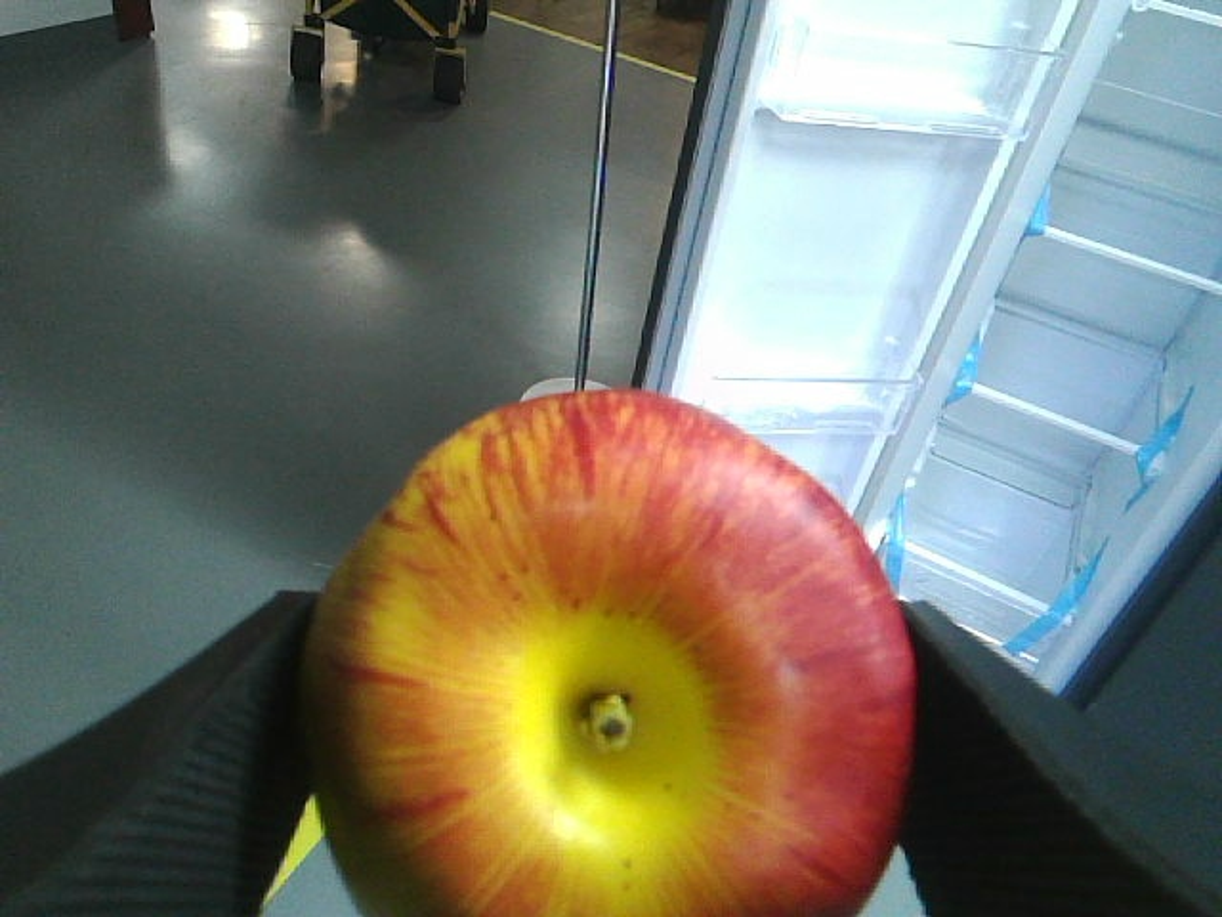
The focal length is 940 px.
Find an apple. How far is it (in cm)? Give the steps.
Location: (608, 682)
Edges: (304, 653), (909, 653)
Apparent size = 909 − 304 = 605 px
True size ≈ 6.4 cm
Distance = focal length × true size ÷ apparent size = 940 × 6.4 ÷ 605 = 9.9 cm
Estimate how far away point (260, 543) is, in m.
1.787
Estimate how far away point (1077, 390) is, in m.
1.655
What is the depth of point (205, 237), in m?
2.632
